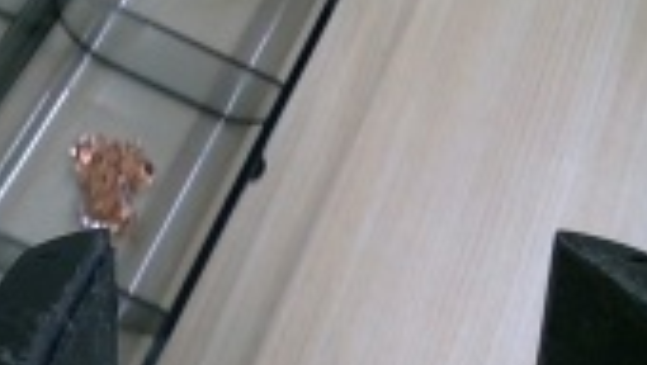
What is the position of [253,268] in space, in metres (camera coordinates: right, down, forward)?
(-0.017, 0.021, 0.195)

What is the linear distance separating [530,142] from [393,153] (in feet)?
0.131

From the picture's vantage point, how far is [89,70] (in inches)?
8.08

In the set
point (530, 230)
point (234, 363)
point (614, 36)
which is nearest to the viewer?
point (234, 363)

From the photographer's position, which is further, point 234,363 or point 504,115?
point 504,115

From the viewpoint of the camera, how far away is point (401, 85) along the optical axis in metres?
0.229

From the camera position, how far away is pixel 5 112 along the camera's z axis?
0.195 meters

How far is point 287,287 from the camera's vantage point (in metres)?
0.195

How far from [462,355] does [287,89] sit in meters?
0.080

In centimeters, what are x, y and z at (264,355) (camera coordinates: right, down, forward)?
(-1.4, 4.0, 18.7)

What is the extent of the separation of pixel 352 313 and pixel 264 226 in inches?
1.17

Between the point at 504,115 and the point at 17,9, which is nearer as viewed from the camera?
the point at 17,9

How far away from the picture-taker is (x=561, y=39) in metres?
0.249

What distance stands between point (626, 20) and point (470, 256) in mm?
98

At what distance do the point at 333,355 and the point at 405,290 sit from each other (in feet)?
0.082

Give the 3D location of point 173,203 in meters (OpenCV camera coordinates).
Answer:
(-0.036, 0.005, 0.196)

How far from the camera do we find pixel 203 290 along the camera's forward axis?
190 millimetres

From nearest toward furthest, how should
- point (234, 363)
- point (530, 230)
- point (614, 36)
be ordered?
point (234, 363)
point (530, 230)
point (614, 36)

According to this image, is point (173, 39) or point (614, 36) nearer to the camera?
point (173, 39)

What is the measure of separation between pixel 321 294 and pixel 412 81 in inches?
2.67

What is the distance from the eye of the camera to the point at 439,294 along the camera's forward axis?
0.204 m

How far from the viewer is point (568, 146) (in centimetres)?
23.3

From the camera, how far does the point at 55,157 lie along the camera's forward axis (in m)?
0.193
